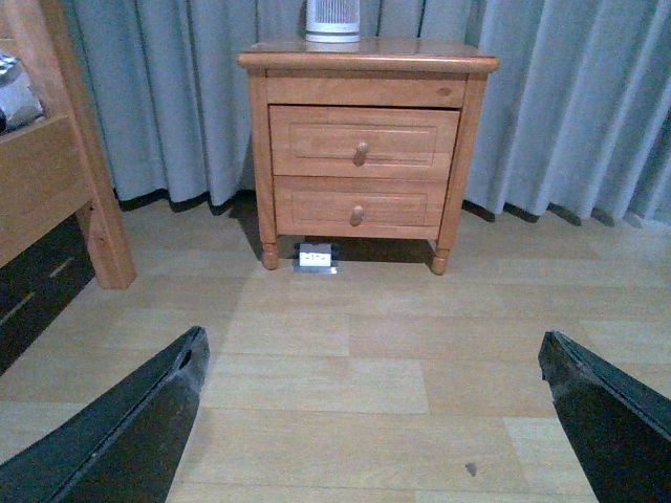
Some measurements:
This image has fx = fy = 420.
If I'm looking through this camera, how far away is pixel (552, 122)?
around 111.0 cm
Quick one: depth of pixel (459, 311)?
around 92.2 cm
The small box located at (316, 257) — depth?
around 103.7 cm
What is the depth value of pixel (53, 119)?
around 70.2 cm
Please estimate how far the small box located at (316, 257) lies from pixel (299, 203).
around 16.2 cm
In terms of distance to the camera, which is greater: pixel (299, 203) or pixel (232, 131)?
pixel (232, 131)
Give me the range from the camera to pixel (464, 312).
around 91.9 cm
